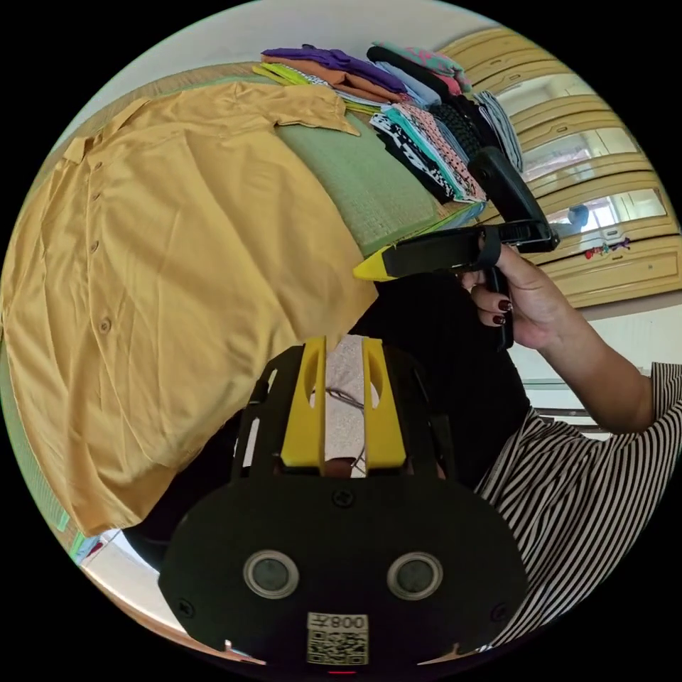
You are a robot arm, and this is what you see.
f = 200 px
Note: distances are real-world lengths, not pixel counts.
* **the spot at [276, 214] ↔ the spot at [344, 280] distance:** 5 in
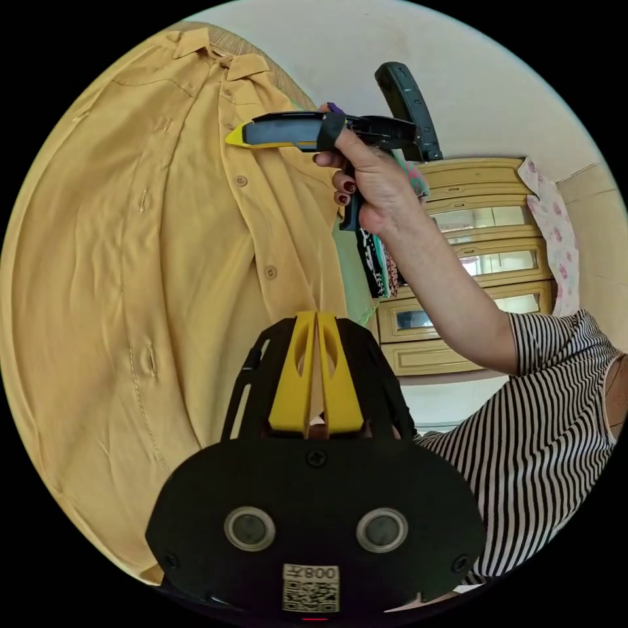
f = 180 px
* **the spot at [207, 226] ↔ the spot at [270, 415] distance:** 6 in
